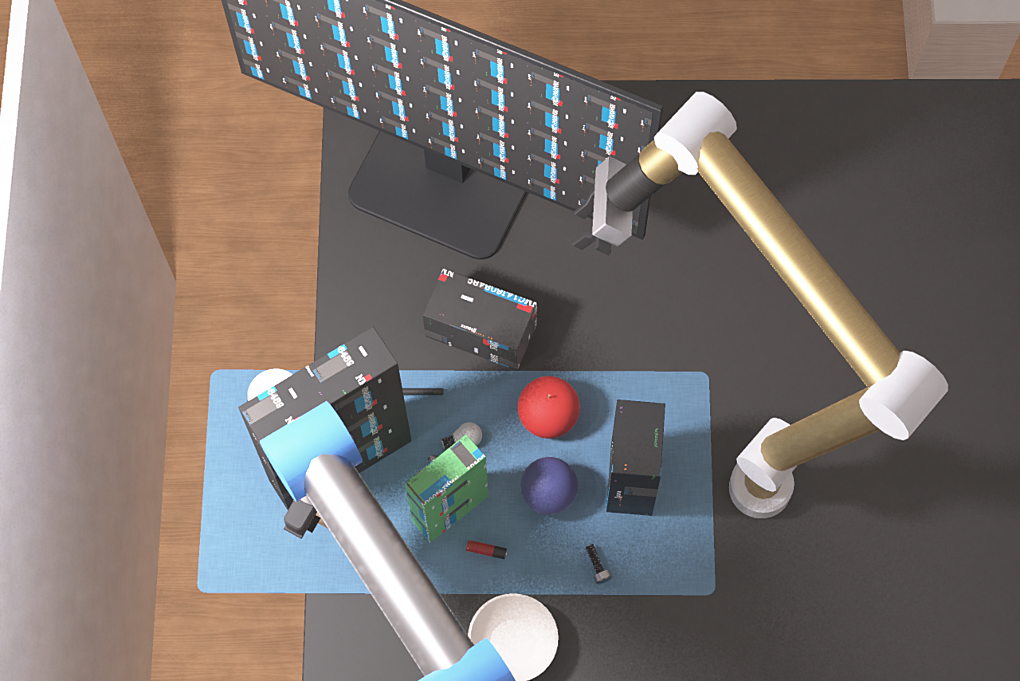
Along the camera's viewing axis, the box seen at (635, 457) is 8 ft out.
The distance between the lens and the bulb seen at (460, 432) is 8 ft.
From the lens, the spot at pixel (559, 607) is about 8 ft away.
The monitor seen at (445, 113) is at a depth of 8 ft.
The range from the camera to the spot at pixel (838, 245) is 9 ft.
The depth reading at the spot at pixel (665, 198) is 9 ft.
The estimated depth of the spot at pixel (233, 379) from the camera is 9 ft.
